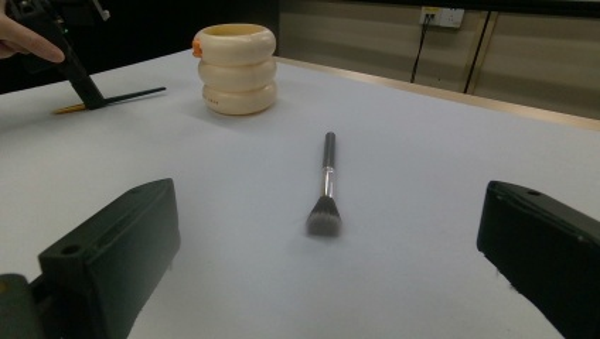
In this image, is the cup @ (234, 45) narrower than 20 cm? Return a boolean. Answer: True
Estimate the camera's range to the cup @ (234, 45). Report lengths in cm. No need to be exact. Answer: 35
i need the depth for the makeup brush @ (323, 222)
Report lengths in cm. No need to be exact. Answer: 23
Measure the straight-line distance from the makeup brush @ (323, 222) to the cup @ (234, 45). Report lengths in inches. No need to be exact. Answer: 9
